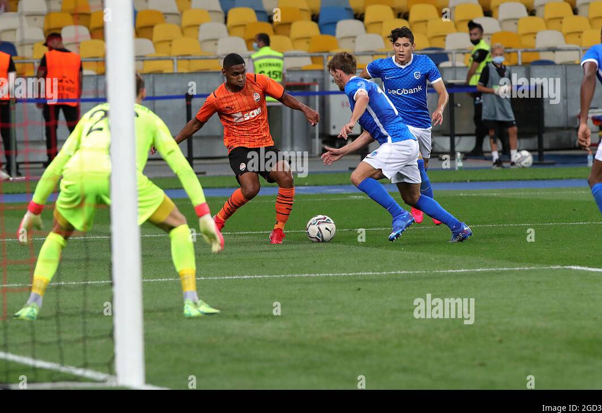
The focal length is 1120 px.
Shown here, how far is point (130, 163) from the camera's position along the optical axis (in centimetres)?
561

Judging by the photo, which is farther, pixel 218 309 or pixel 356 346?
pixel 218 309

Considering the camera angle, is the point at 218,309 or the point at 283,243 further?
the point at 283,243

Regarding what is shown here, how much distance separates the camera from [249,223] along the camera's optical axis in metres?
13.8

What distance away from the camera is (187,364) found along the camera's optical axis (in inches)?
230

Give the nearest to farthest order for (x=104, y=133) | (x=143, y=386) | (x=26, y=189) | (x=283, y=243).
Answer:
(x=143, y=386) < (x=104, y=133) < (x=283, y=243) < (x=26, y=189)

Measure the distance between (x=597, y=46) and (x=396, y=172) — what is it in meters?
2.56

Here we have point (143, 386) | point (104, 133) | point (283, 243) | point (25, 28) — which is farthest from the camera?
point (25, 28)

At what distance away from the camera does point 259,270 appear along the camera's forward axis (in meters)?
9.54

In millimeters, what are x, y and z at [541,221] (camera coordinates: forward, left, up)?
(13050, -2796, -170)

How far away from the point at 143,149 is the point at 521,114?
18.0 meters

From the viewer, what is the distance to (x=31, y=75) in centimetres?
2237

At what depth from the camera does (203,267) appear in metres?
9.85

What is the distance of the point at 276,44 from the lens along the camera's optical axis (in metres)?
24.8

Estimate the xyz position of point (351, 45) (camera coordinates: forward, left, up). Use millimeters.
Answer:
(25226, -1146, 3630)

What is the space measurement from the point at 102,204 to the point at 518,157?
1527 cm

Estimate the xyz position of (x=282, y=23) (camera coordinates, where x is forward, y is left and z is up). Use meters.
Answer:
(25.78, 0.42, 4.22)

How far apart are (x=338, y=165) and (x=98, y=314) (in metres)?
16.7

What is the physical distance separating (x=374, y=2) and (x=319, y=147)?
4.32 m

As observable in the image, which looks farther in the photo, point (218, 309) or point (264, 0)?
point (264, 0)

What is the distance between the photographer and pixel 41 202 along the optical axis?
7267mm

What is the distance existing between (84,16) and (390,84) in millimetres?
13340

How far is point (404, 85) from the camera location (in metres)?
13.0
